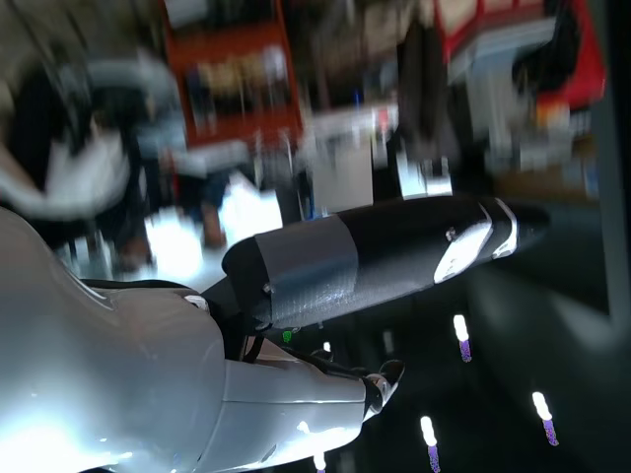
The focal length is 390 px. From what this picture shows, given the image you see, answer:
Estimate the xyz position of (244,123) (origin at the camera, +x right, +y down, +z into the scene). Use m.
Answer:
(-0.270, -0.418, 1.401)

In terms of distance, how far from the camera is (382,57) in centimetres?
182.1

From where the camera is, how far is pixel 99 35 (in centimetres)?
152.4

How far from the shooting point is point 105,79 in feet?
5.260

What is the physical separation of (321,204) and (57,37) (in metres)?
1.401

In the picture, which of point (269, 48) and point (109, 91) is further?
point (109, 91)

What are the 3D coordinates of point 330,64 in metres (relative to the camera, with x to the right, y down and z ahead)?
(0.056, -0.801, 1.771)

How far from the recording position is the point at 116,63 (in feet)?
5.184

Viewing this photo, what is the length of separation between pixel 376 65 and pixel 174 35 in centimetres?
95.7

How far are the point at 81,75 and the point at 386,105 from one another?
4.461 feet

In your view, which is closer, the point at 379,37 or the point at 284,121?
the point at 284,121

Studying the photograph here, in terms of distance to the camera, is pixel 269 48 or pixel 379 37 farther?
pixel 379 37

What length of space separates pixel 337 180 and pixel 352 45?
685mm

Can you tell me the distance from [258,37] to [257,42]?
0.016 metres

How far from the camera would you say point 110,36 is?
153.5cm

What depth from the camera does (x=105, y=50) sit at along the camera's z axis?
1.553m

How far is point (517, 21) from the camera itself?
131.2 cm

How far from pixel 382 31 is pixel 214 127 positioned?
3.075ft

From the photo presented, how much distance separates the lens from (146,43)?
1.580 metres

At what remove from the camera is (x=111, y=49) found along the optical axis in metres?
1.557

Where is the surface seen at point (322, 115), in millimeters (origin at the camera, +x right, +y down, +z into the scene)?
(21, -597, 1875)
